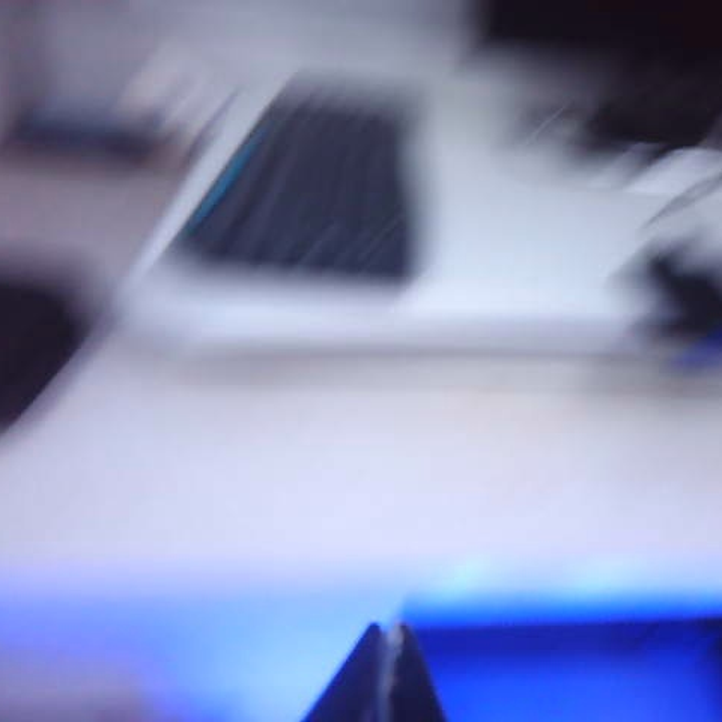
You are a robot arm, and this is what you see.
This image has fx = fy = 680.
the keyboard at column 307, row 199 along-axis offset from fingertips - 41 cm
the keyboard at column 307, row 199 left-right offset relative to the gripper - 10 cm left
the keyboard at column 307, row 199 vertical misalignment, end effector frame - 5 cm down
